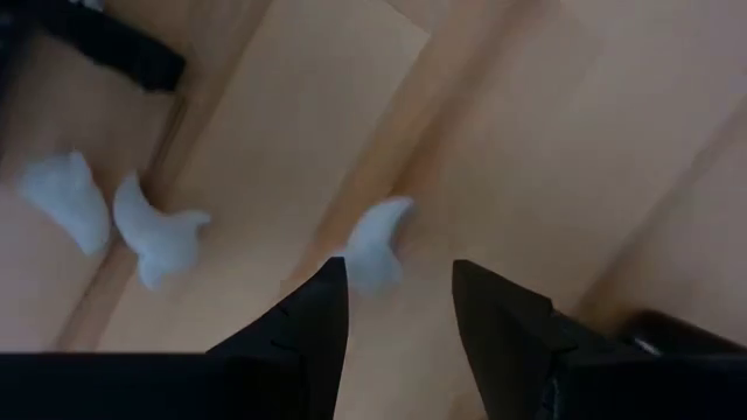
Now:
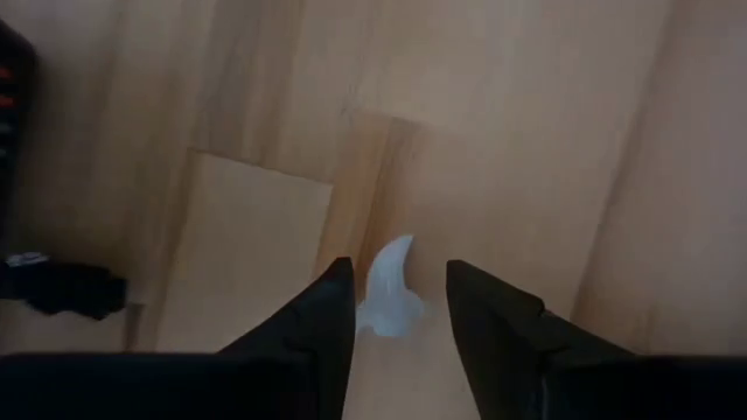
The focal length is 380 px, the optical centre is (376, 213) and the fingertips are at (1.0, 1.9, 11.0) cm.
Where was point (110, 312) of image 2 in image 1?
[161, 87]
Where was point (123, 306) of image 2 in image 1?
[173, 90]
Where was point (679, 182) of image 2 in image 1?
out of view
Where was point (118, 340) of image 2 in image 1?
[157, 132]
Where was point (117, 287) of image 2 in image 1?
[175, 64]
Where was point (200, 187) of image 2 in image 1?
out of view
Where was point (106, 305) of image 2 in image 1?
[161, 78]
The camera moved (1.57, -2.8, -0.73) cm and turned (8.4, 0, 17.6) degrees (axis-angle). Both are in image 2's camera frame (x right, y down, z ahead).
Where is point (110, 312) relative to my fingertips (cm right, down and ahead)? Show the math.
Match in image 1: (161, 87)
Lens distortion: small
Corrected for the turn = (161, 87) rotated by (-8.4, 0, -17.6) degrees = (147, 214)
Parallax in y = 214 − 312 = -98 px
Pixels from centre = 214 − 213 = 1 px
Depth = (focal length × move down − pixels from centre × move ahead) ÷ parallax = (380 × (-2.8) − 1 × (-0.73)) ÷ (-98) = (-1064 − (-0.73)) ÷ (-98) = -1063.27 ÷ (-98) = 10.8 cm
Right of the camera = (x − centre x) × depth ÷ focal length = (110 − 376) × 10.8 ÷ 380 = -7.6 cm
Down from the camera = (y − centre y) × depth ÷ focal length = (312 − 213) × 10.8 ÷ 380 = 2.8 cm
From the fingertips = (right, down, depth) − fingertips = (-7.6, 2.8, 10.8) − (1.0, 1.9, 11.0) = (-8.6, 0.9, -0.2) cm
Is that point where the fingertips would close? no
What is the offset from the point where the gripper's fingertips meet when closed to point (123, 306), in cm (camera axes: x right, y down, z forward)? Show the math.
Match in image 1: (173, 90)
Lens distortion: small
Corrected for the turn = (173, 90) rotated by (-8.4, 0, -17.6) degrees = (159, 213)
Parallax in y = 213 − 306 = -93 px
Pixels from centre = 213 − 213 = 0 px
Depth = (focal length × move down − pixels from centre × move ahead) ÷ parallax = (380 × (-2.8) − 0 × (-0.73)) ÷ (-93) = (-1064 − 0) ÷ (-93) = -1064 ÷ (-93) = 11.4 cm
Right of the camera = (x − centre x) × depth ÷ focal length = (123 − 376) × 11.4 ÷ 380 = -7.6 cm
Down from the camera = (y − centre y) × depth ÷ focal length = (306 − 213) × 11.4 ÷ 380 = 2.8 cm
From the fingertips = (right, down, depth) − fingertips = (-7.6, 2.8, 11.4) − (1.0, 1.9, 11.0) = (-8.6, 0.9, 0.4) cm
Is that point where the fingertips would close? no
